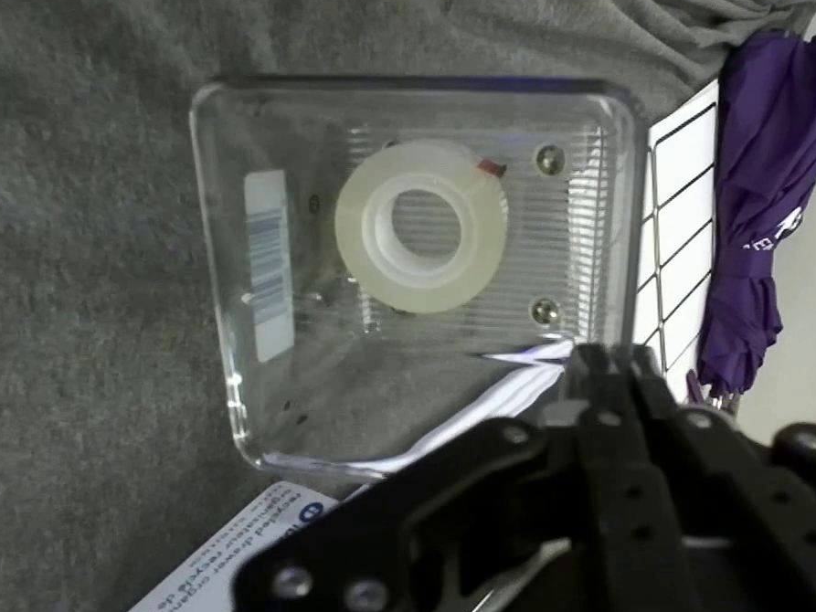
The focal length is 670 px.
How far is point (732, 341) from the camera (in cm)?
63.6
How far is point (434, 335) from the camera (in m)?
0.26
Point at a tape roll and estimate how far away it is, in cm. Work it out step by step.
Pixel: (482, 252)
Edges: (413, 312), (428, 140)
Apparent size = sqrt((428 - 413)^2 + (312 - 140)^2) = 173 px
True size: about 6.2 cm
Depth = focal length * true size / apparent size = 670 * 6.2 / 173 = 24.0 cm
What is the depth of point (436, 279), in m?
0.24
